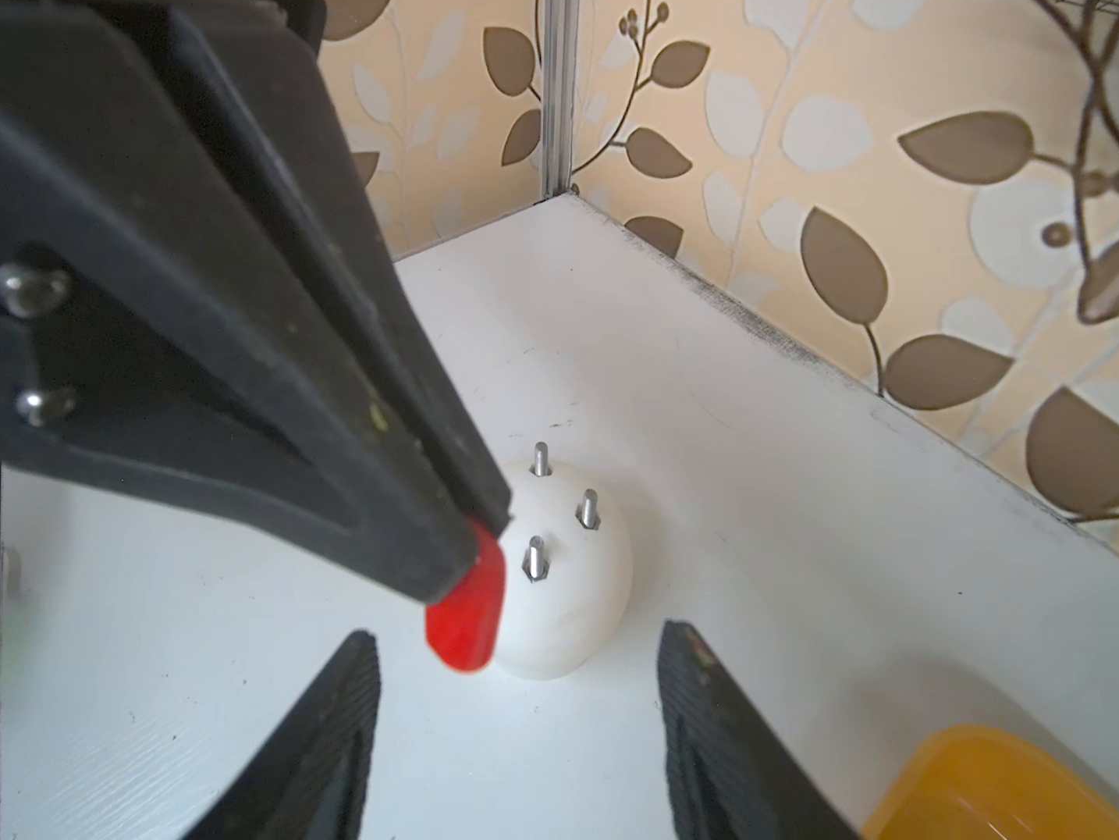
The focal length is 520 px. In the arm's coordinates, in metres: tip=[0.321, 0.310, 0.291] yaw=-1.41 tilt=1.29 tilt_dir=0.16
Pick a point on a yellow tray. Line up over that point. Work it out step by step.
Yellow tray: pixel (979, 786)
Spot straight below the gripper: (513, 660)
Gap right in the picture ≈ 0.253 m
Gap up in the picture ≈ 0.031 m, after correcting for the viewing angle (in raw pixels, the point is below the landing spot)
Picture right, in the arm's axes = (cos(yaw), sin(yaw)) = (cos(-1.41), sin(-1.41)) = (0.160, -0.987)
Picture up, in the arm's axes = (-sin(yaw), cos(yaw)) = (0.987, 0.160)
Move = gap right × picture right + gap up × picture up = 0.253 × (0.160, -0.987) + 0.031 × (0.987, 0.160) = (0.071, -0.245) m
Goal = tip + move = (0.321, 0.310) + (0.071, -0.245) = (0.392, 0.065) m
Length of the move = √(0.071² + (-0.245)²) = 0.255 m
Lined up to begin with (within 0.02 m)? 0.255 ≥ 0.02, so no
